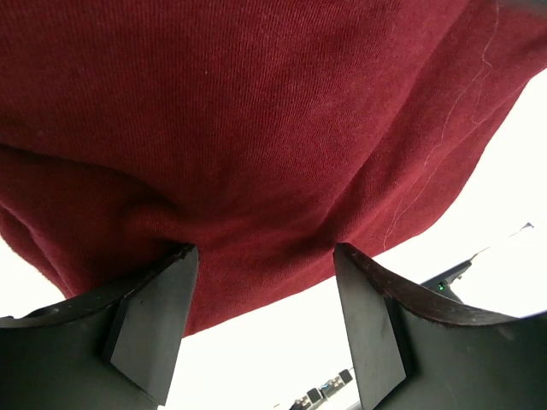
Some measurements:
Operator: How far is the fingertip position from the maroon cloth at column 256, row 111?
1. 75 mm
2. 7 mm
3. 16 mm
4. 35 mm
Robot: 1. 75 mm
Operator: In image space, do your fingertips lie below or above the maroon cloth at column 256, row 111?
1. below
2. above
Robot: 1. below
